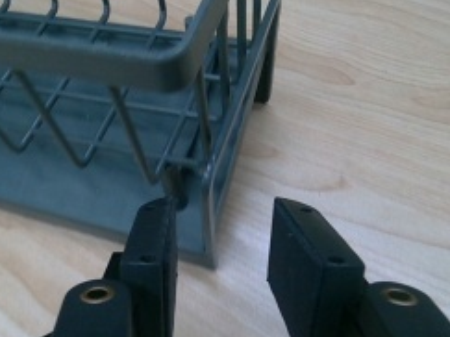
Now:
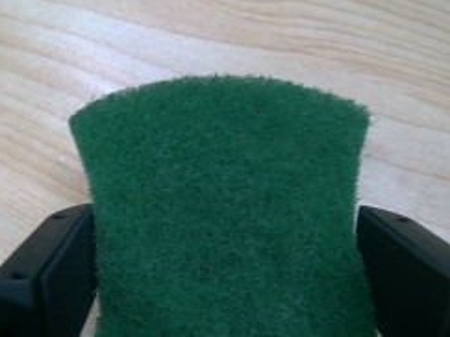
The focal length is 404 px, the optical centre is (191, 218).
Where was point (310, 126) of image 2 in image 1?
out of view
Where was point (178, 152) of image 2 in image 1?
out of view
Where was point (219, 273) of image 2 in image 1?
out of view
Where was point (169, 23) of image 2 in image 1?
out of view
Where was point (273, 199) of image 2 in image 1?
out of view
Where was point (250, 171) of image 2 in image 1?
out of view
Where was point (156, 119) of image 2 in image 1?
out of view
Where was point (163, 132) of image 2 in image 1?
out of view
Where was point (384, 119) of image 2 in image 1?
out of view
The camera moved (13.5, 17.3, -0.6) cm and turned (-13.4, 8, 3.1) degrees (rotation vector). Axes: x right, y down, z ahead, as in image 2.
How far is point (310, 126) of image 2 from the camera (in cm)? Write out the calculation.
In image 1: out of view, so can't triangulate
Depth by eye ≈ 9.1 cm
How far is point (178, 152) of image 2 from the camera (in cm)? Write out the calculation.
In image 1: out of view, so can't triangulate
Depth by eye ≈ 8.9 cm
